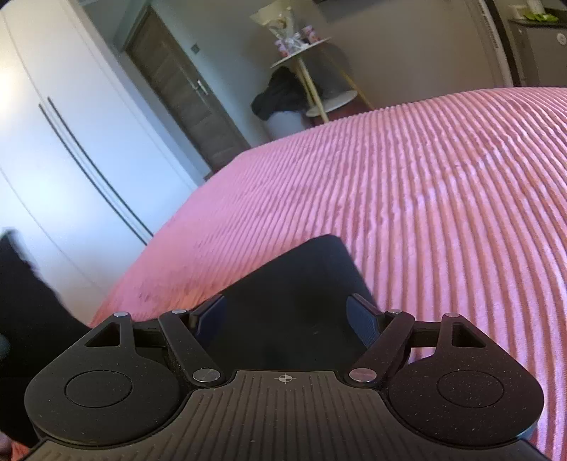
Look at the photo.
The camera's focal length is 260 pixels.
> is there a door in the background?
yes, there's one
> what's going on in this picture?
a black gripper is over a bed with a pink striped cover and some black fabric on it, with white cabinets, a door and a small table in the background.
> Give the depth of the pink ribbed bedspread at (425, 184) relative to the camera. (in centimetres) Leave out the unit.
25
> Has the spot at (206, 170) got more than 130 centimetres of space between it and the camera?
yes
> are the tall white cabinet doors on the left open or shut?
the white cabinet doors are shut.
